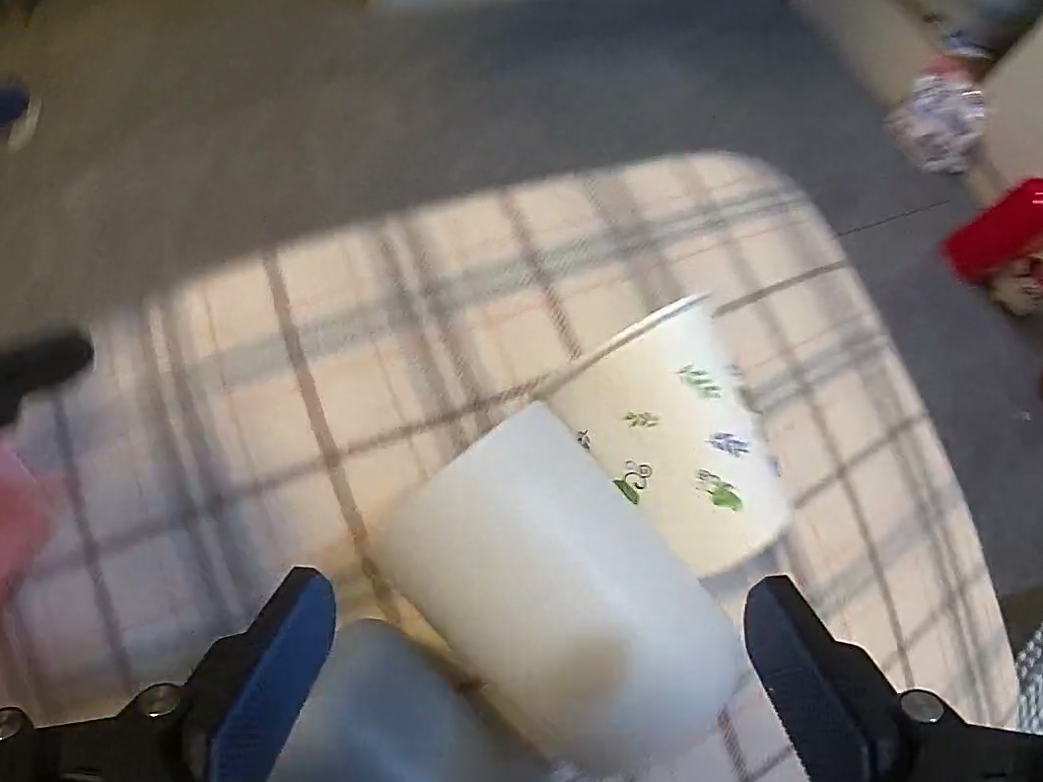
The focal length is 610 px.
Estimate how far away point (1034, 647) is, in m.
0.49
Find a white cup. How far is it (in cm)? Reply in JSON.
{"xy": [544, 581], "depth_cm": 14.6}
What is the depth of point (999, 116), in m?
1.07
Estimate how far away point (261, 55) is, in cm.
88.0
